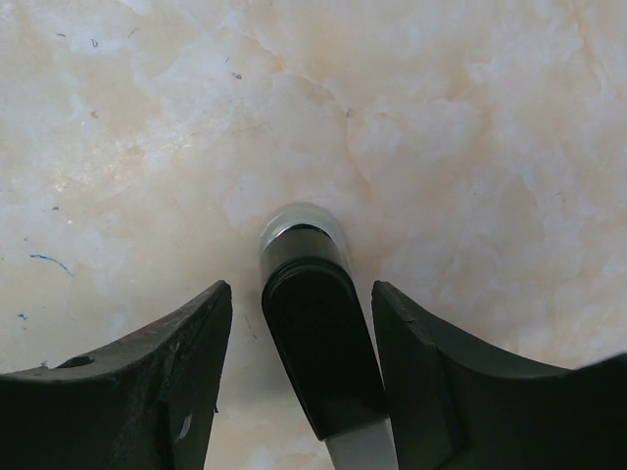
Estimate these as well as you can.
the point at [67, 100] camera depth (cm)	15
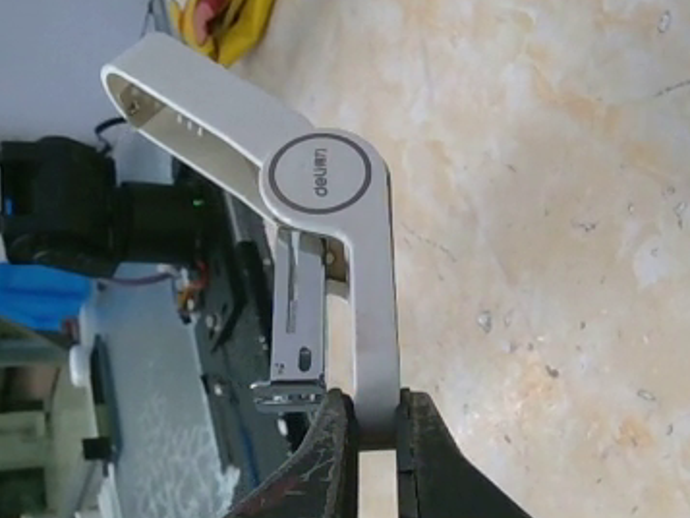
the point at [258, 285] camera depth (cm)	53
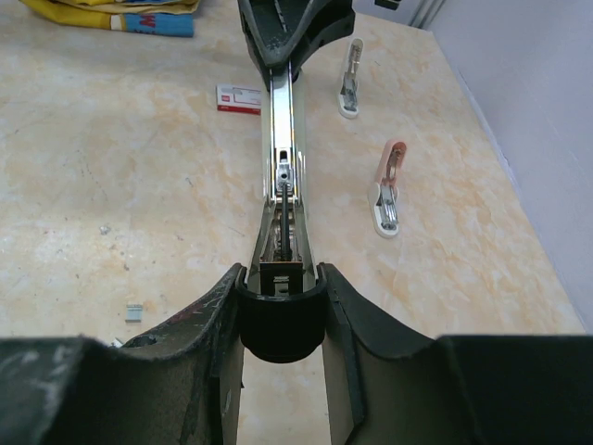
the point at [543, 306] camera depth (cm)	43
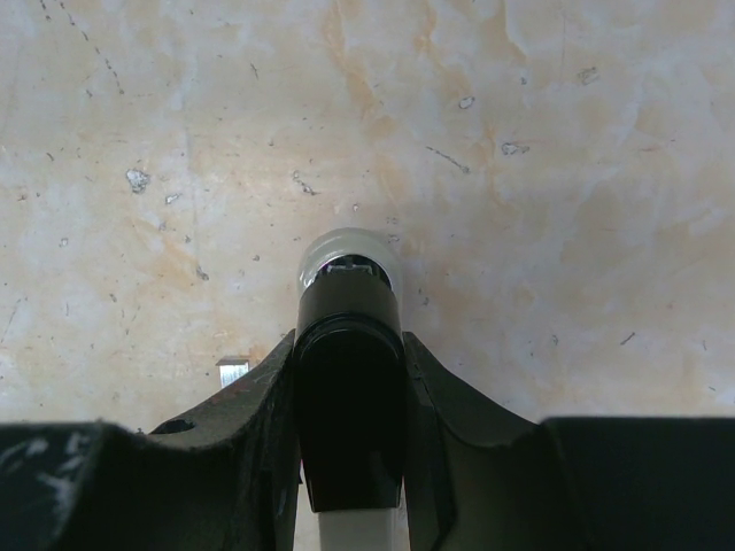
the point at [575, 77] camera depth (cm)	17
